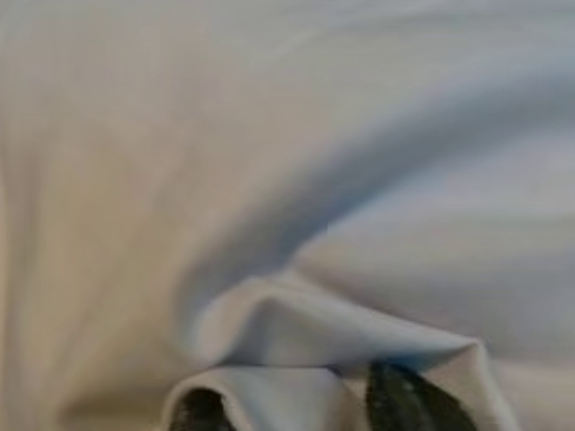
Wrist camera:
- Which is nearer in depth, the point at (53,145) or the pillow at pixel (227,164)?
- The pillow at pixel (227,164).
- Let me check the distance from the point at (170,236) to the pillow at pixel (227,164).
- 1.3 cm.
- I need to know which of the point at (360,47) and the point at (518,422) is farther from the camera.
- The point at (360,47).
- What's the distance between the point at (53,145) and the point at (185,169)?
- 3.8 cm.
